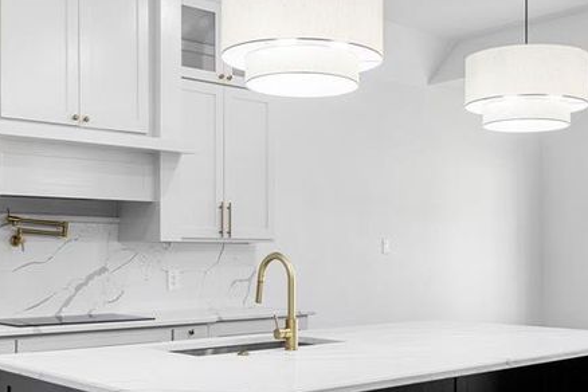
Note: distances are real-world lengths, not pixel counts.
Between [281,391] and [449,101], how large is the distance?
4970 millimetres

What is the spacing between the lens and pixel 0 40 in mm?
3980

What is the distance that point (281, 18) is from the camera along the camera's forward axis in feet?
7.42

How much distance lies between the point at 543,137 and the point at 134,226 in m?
4.45

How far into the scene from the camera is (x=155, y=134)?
14.7ft

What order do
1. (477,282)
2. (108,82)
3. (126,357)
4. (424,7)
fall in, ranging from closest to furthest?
1. (126,357)
2. (108,82)
3. (424,7)
4. (477,282)

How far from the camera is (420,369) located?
246 centimetres

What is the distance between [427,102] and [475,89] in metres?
3.61

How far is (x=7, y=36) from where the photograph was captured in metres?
4.00

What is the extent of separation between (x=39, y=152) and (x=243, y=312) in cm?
143

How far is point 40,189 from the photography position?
4.14 metres

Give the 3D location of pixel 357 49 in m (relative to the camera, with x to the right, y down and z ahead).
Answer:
(0.18, -0.40, 2.37)

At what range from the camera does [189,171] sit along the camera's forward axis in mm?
4707

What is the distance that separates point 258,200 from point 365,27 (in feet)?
9.04

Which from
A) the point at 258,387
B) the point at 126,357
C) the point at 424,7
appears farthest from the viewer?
the point at 424,7

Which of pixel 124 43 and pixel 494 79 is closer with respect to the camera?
pixel 494 79

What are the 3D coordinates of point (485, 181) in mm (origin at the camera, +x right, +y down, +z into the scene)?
(1608, -117, 7107)

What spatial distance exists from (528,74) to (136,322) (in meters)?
2.29

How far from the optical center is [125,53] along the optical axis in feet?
14.4

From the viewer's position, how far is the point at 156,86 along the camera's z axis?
4.49 m

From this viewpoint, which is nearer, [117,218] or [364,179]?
[117,218]

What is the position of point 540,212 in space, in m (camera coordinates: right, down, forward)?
(2.26, 0.15, 7.70)

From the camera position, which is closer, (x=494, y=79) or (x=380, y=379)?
(x=380, y=379)
